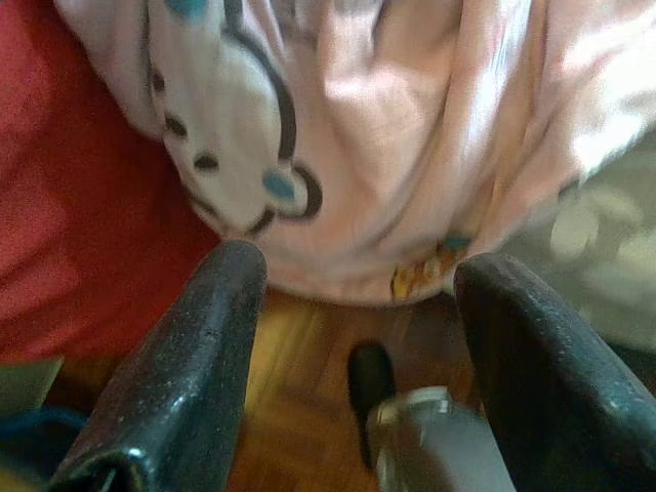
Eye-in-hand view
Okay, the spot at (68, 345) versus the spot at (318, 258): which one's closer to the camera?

the spot at (318, 258)

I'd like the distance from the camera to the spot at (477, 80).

approx. 21.9 cm

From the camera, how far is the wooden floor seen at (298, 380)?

approx. 66.5 cm

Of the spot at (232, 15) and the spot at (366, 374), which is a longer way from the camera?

the spot at (366, 374)

